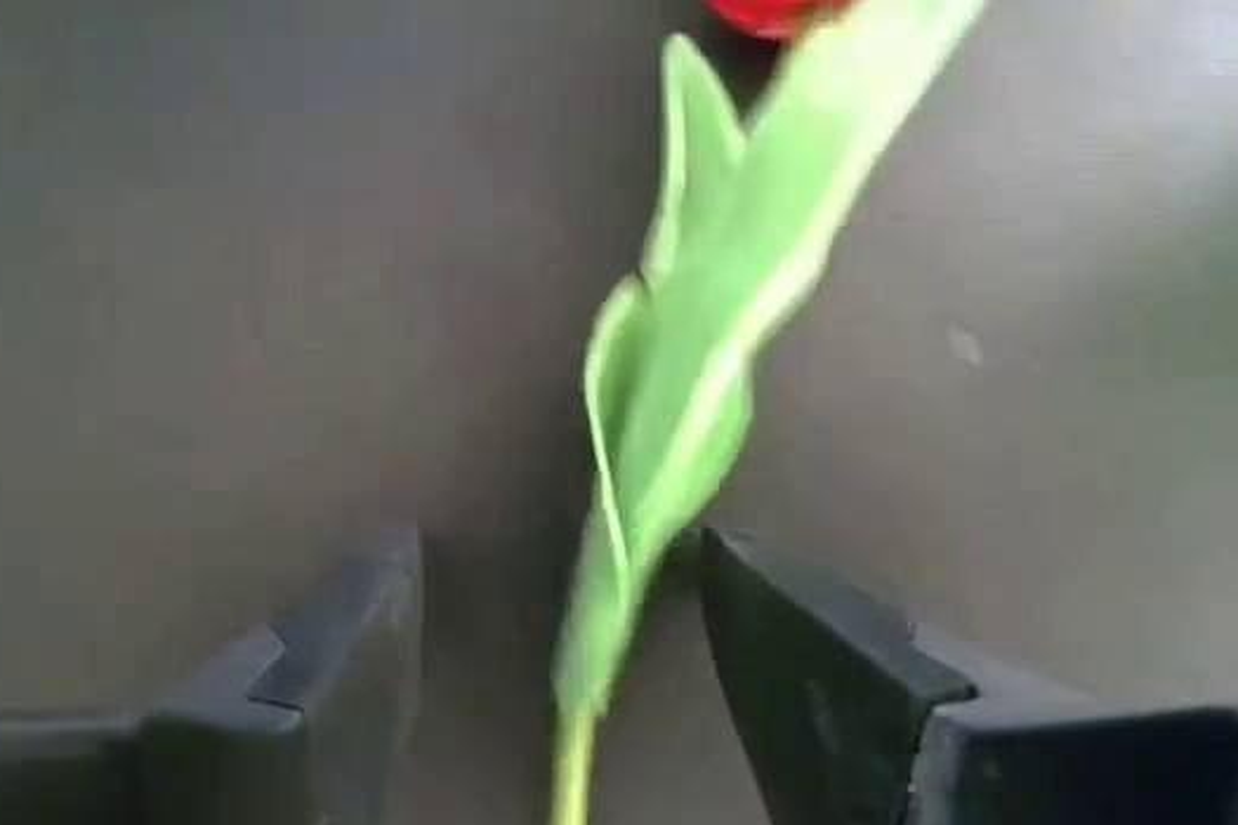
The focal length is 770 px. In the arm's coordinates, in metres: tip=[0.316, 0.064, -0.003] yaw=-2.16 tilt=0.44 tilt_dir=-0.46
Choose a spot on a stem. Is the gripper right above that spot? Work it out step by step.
Stem: at (578, 722)
Going straight down, the gripper lands at: (580, 551)
Error right in the picture ≈ 0.000 m
Error up in the picture ≈ -0.027 m
Picture right, in the arm's axes = (cos(yaw), sin(yaw)) = (cos(-2.16), sin(-2.16)) = (-0.556, -0.831)
Picture up, in the arm's axes = (-sin(yaw), cos(yaw)) = (0.831, -0.556)
Move = error right × picture right + error up × picture up = 0.000 × (-0.556, -0.831) + (-0.027) × (0.831, -0.556) = (-0.022, 0.015) m
Goal = tip + move = (0.316, 0.064) + (-0.022, 0.015) = (0.294, 0.079) m
Distance to move = √((-0.022)² + 0.015²) = 0.027 m
Lined up (within 0.02 m)? 0.027 ≥ 0.02, so no
